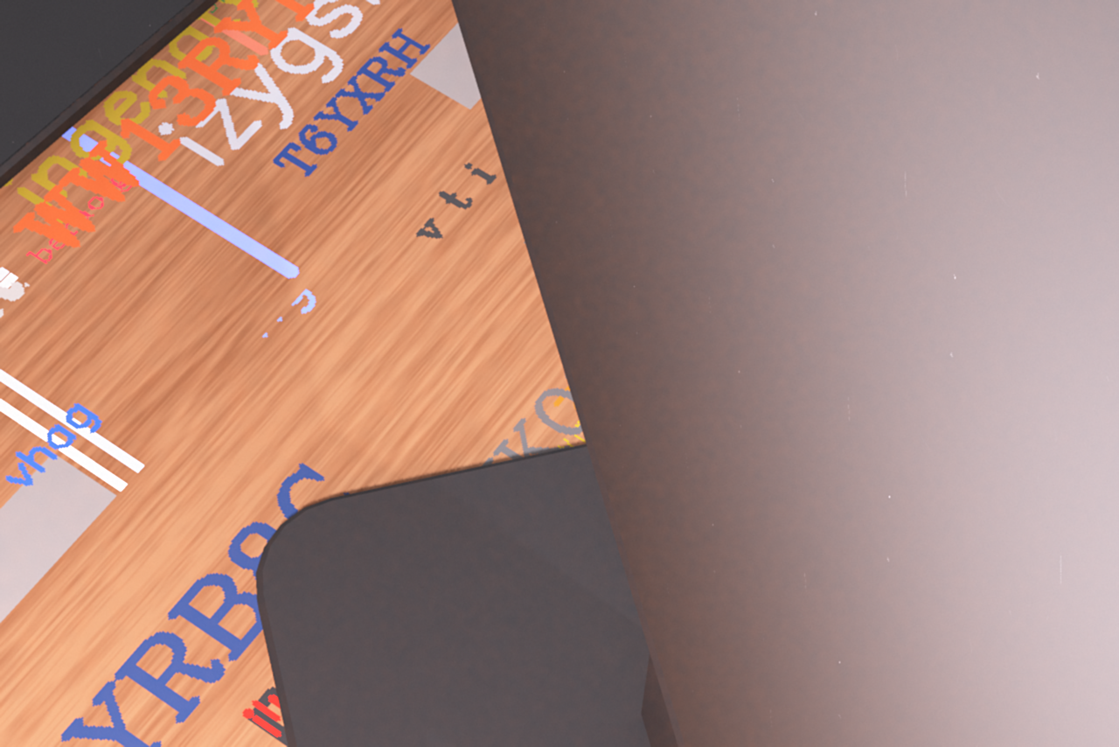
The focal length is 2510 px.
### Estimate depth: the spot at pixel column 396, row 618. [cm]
66.5 centimeters.

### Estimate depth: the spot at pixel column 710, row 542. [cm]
47.1 centimeters.

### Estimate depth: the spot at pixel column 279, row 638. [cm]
66.1 centimeters.

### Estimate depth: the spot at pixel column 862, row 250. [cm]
33.3 centimeters.

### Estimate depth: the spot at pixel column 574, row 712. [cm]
65.2 centimeters.

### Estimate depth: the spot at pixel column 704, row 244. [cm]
42.5 centimeters.

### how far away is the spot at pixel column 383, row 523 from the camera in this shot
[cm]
67.9 centimeters.

